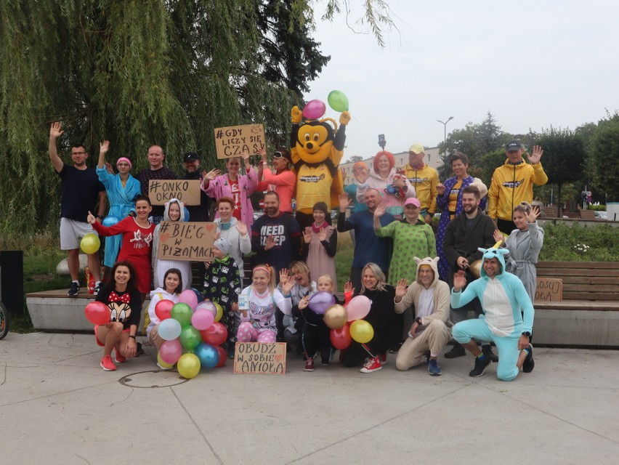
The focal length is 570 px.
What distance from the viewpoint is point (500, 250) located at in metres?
5.40

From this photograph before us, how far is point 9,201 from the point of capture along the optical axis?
7.39 m

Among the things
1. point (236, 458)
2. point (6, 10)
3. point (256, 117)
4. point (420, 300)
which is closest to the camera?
point (236, 458)

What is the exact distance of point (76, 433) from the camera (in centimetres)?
399

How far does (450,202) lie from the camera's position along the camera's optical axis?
6.70m

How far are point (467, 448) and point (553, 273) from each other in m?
4.16

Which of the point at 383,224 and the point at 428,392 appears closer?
the point at 428,392

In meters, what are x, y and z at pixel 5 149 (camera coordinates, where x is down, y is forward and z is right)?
(-1.05, 7.24, -3.84)

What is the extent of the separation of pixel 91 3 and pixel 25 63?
1140 millimetres

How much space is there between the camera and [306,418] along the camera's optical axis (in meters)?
4.26

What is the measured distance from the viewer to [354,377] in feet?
17.7

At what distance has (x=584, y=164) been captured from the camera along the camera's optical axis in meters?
30.2

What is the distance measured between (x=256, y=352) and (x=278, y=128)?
277 inches

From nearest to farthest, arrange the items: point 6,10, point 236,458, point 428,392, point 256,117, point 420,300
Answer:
point 236,458, point 428,392, point 420,300, point 6,10, point 256,117

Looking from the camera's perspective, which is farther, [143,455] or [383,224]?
[383,224]

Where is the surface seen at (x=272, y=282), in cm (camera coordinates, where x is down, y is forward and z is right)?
(51, 585, -37)

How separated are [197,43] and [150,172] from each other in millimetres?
2609

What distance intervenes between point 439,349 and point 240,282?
2.18 metres

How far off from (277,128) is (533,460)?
9177mm

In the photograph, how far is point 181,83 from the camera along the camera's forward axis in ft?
27.1

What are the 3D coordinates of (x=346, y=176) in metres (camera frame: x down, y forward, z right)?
(-0.76, 7.79, 0.51)

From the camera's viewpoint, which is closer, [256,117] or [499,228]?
[499,228]

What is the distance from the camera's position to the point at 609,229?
1371 cm
